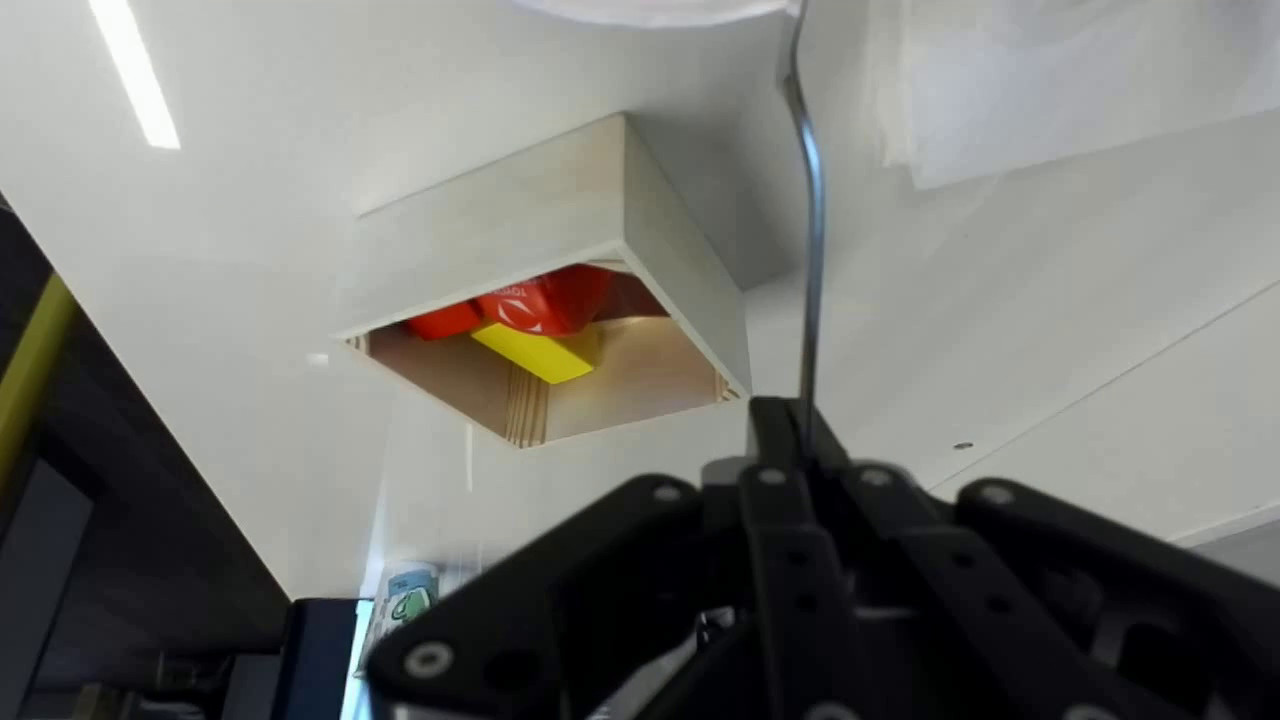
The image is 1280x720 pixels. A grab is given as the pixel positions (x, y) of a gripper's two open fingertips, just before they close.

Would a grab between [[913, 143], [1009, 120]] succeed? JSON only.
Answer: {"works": false, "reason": "misses"}

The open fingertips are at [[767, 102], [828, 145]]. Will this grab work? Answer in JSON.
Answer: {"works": true}

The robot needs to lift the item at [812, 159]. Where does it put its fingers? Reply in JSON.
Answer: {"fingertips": [[762, 146], [849, 128]]}

